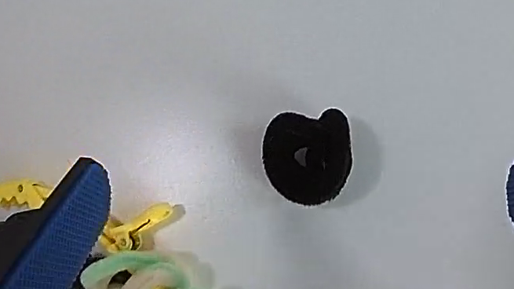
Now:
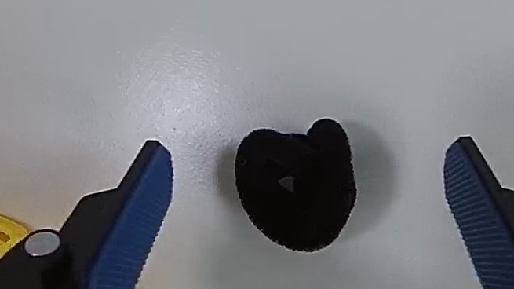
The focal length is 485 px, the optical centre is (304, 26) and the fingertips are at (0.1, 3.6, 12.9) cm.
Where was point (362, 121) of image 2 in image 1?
[358, 117]
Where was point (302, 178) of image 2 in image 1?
[313, 151]
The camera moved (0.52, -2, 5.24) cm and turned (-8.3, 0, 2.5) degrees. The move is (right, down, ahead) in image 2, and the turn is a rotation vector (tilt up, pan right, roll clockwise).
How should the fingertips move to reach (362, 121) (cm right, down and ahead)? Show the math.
Match in image 1: (358, 117)
Lens distortion: small
Without the rotation = (358, 117) rotated by (8.3, 0, -2.5) degrees = (359, 43)
Shift in y = 43 - 121 = -78 px
Pixels from centre = 43 - 26 = 17 px
Depth = (focal length * move down - pixels from centre * move ahead) / shift = (485 * (-2) - 17 * 5.24) / (-78) = (-970 - 89.08) / (-78) = -1059.08 / (-78) = 13.6 cm
Right of the camera = (x - centre x) * depth / focal length = (362 - 304) * 13.6 / 485 = 1.6 cm
Down from the camera = (y - centre y) * depth / focal length = (121 - 26) * 13.6 / 485 = 2.7 cm
From the fingertips = (right, down, depth) - fingertips = (1.6, 2.7, 13.6) - (0.1, 3.6, 12.9) = (1.5, -0.9, 0.7) cm
Between the fingers? maybe
